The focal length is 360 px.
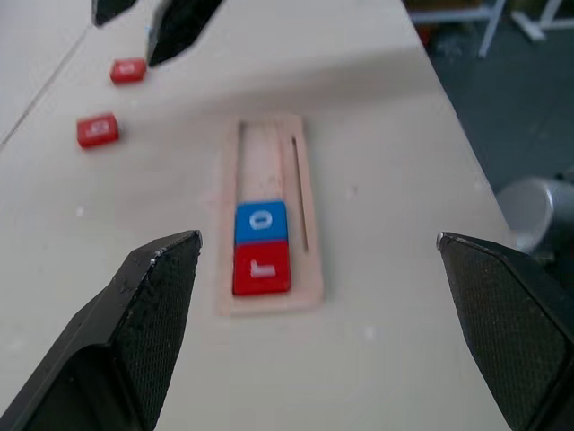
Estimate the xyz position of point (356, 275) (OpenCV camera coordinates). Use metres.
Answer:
(0.040, 0.032, 0.199)

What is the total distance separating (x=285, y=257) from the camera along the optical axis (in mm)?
201

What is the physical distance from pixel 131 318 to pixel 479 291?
7.5 centimetres

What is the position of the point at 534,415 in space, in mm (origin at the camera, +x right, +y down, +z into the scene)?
(45, 36, 63)

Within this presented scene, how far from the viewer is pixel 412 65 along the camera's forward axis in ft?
1.087

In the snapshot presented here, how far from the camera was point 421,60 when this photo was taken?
13.24 inches

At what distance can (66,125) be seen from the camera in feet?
0.994

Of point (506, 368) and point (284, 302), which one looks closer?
point (506, 368)

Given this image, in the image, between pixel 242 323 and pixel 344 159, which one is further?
pixel 344 159

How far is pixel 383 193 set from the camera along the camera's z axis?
0.235m

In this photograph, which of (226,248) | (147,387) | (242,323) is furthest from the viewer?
(226,248)

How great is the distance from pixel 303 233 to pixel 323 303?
45 mm

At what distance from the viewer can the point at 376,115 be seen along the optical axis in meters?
0.286

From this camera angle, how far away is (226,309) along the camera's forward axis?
189 millimetres

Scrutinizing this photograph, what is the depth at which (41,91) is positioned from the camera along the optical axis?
34.2 cm

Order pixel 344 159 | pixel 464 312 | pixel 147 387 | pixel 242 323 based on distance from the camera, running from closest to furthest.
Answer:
1. pixel 147 387
2. pixel 464 312
3. pixel 242 323
4. pixel 344 159

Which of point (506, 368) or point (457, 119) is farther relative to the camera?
point (457, 119)

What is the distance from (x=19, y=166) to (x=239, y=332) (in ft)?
0.753

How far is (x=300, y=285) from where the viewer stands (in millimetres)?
194

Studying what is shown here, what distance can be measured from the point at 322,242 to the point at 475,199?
0.107 m

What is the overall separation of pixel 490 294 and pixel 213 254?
0.162m

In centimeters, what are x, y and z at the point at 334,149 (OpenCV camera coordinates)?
(3.6, -5.2, 26.3)

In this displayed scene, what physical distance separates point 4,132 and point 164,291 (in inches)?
12.83
